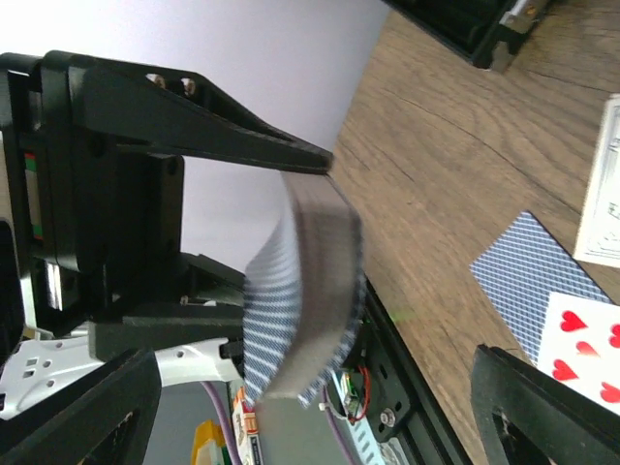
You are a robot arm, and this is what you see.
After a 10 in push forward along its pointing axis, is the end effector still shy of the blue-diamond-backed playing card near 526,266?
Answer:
No.
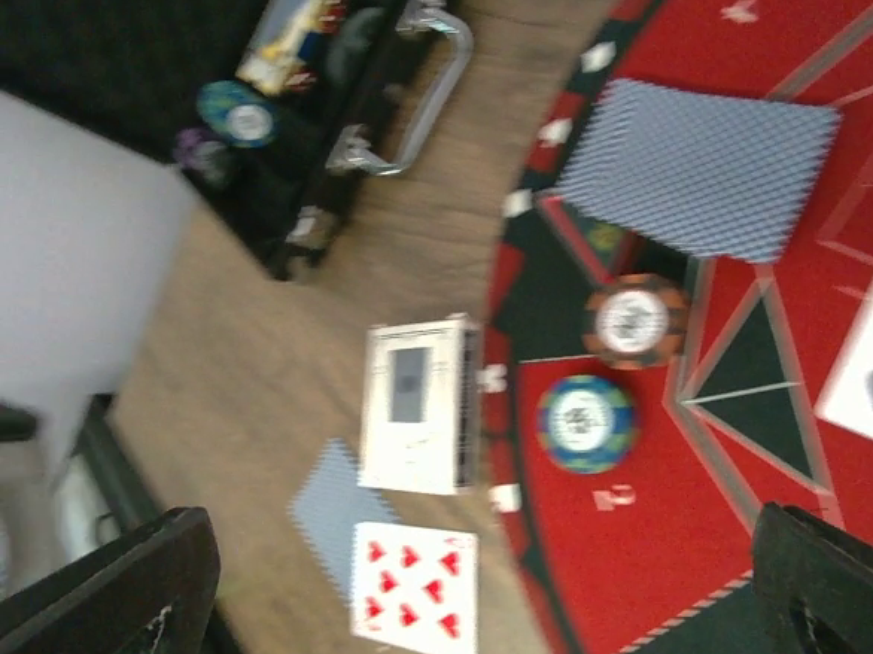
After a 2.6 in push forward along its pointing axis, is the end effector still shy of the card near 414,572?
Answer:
Yes.
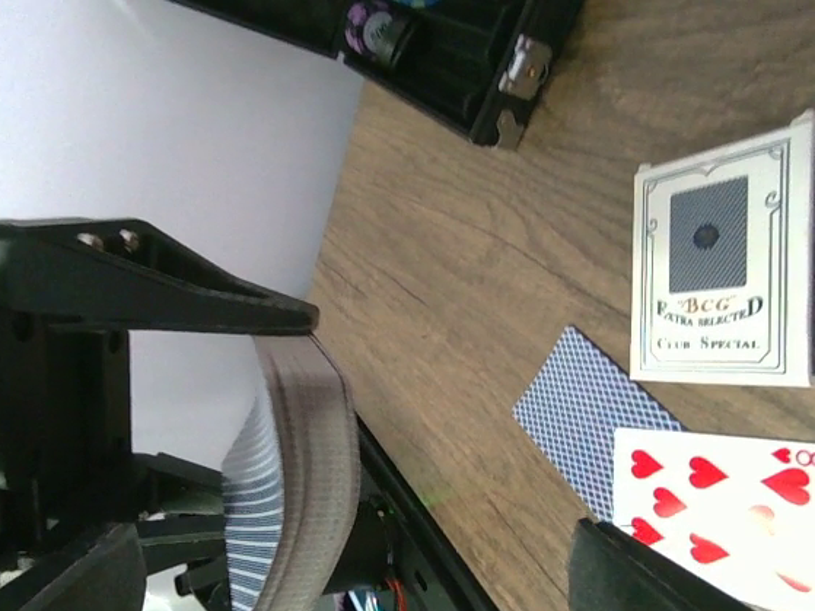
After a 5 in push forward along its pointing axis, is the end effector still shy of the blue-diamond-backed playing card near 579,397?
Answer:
Yes.
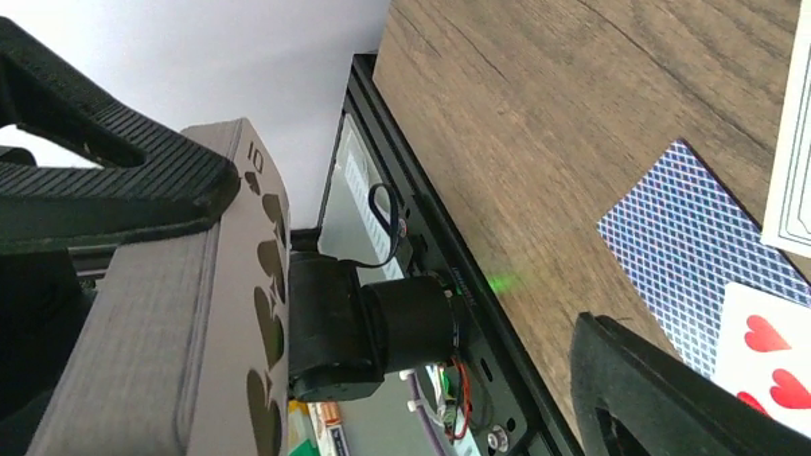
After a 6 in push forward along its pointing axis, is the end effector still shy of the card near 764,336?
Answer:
No.
